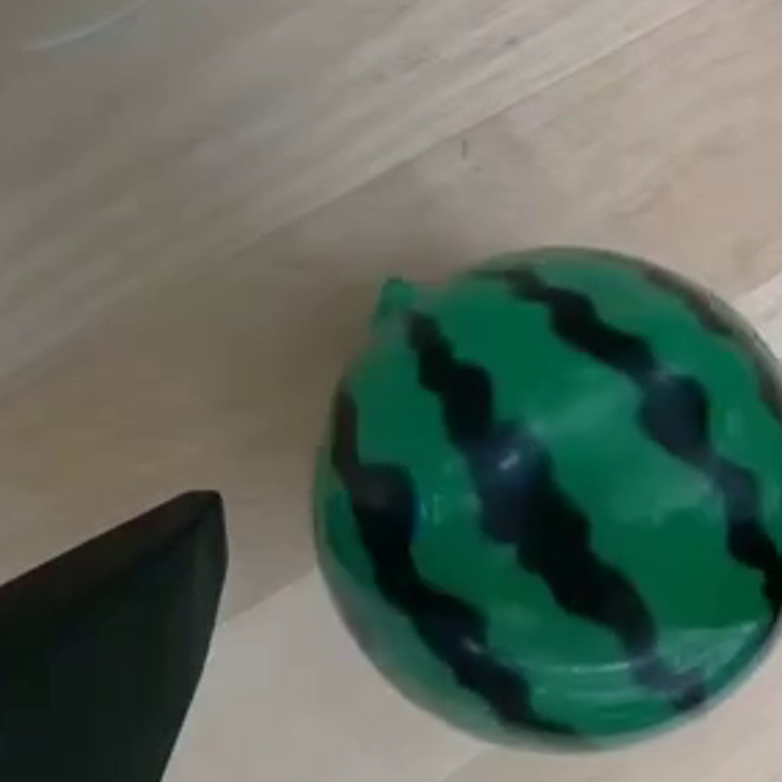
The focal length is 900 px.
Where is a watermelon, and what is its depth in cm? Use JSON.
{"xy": [563, 494], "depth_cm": 8.7}
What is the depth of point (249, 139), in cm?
12.3
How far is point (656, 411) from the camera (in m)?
0.090
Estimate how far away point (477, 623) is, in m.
0.088
